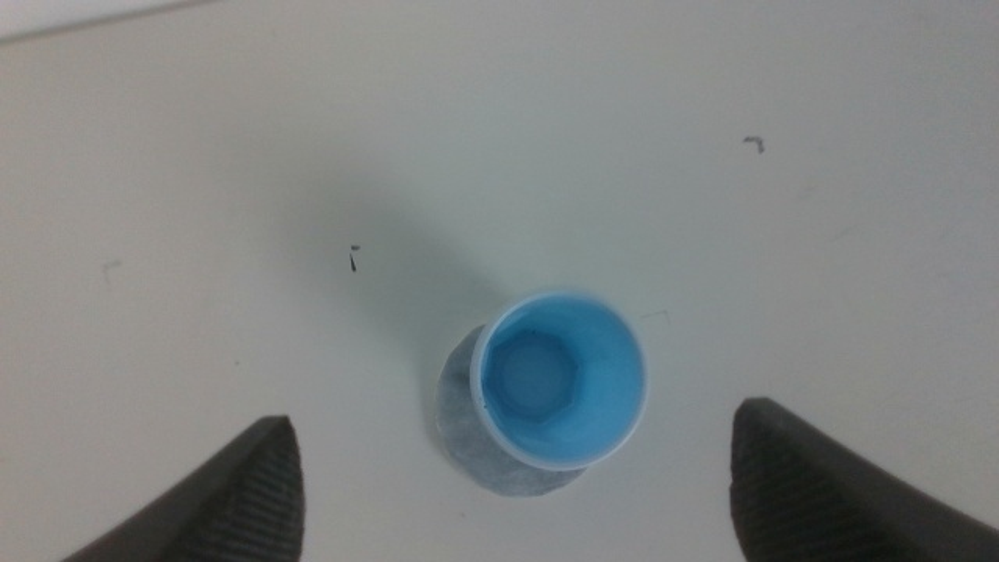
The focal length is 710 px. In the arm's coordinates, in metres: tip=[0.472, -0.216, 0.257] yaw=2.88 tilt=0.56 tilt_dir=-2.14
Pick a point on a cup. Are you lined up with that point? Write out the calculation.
Cup: pixel (559, 384)
Where the gripper would land: (425, 424)
Offset right in the image ≈ 0.065 m
Offset up in the image ≈ 0.017 m
Image right, in the arm's axes = (cos(yaw), sin(yaw)) = (cos(2.88), sin(2.88)) = (-0.966, 0.259)
Image up, in the arm's axes = (-sin(yaw), cos(yaw)) = (-0.259, -0.966)
Move = offset right × image right + offset up × image up = 0.065 × (-0.966, 0.259) + 0.017 × (-0.259, -0.966) = (-0.067, 0.000) m
Target = tip + move = (0.472, -0.216) + (-0.067, 0.000) = (0.405, -0.216) m
Length of the move = √((-0.067)² + 0.000²) = 0.067 m
Lined up (within 0.02 m)? 0.067 ≥ 0.02, so no
